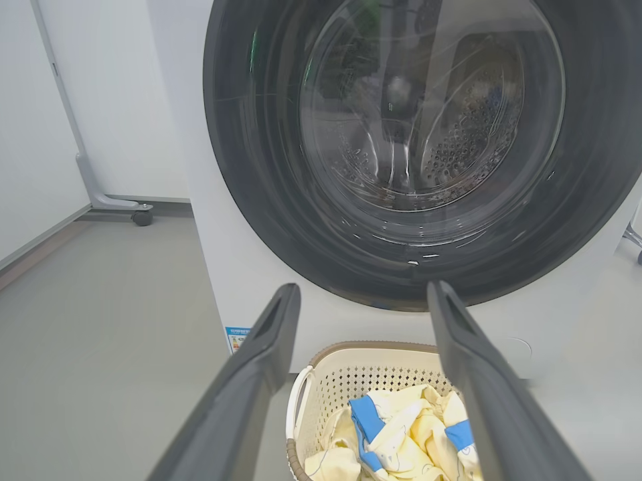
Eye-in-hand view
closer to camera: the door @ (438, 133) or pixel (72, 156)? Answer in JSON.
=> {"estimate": "door @ (438, 133)"}
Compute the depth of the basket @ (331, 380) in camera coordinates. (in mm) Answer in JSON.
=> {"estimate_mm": 506}
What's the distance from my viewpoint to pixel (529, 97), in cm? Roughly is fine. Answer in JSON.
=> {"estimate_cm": 34}
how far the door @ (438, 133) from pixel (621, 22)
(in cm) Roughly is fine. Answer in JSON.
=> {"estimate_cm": 20}
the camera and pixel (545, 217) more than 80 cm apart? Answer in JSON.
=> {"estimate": false}
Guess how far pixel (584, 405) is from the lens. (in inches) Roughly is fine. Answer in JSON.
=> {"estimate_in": 21}
